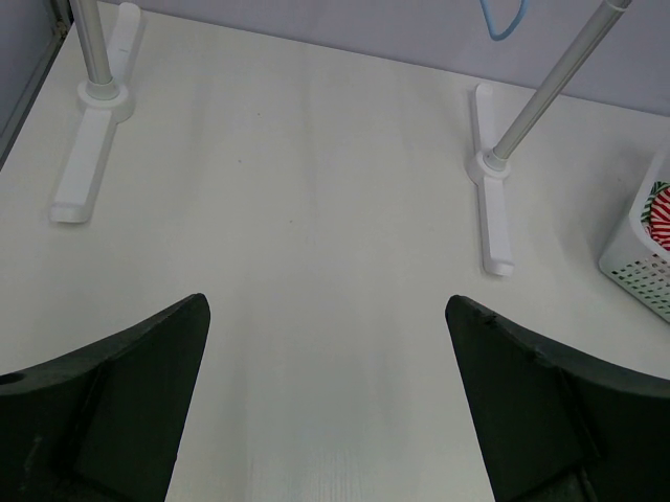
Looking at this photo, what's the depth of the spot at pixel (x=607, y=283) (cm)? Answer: The camera is separated from the spot at pixel (x=607, y=283) by 55.7 cm.
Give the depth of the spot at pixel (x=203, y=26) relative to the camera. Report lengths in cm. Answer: In this image, the depth of the spot at pixel (x=203, y=26) is roughly 63.1 cm.
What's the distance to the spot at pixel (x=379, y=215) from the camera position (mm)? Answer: The spot at pixel (x=379, y=215) has a depth from the camera of 522 mm.
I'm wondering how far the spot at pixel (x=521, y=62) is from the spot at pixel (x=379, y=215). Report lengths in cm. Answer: The straight-line distance between the spot at pixel (x=379, y=215) and the spot at pixel (x=521, y=62) is 44.9 cm.
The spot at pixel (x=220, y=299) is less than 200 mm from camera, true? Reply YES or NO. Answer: NO.
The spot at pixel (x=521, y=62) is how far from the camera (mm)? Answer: The spot at pixel (x=521, y=62) appears at a camera distance of 720 mm.
